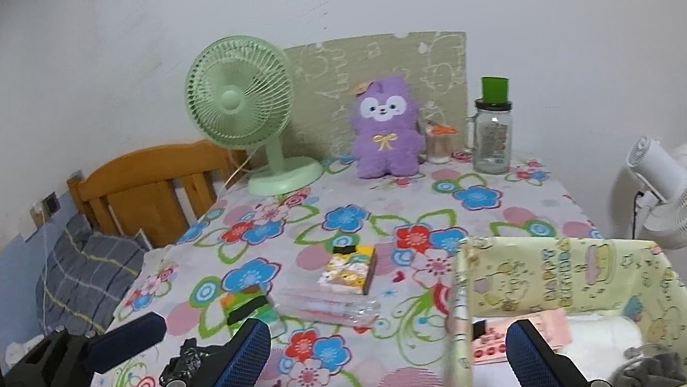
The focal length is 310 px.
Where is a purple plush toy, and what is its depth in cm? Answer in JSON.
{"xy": [388, 142], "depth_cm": 56.7}
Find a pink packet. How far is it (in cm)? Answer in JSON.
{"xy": [489, 347], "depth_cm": 24.1}
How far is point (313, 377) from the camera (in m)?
0.25
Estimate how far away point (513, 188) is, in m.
0.52
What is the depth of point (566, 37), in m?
0.51
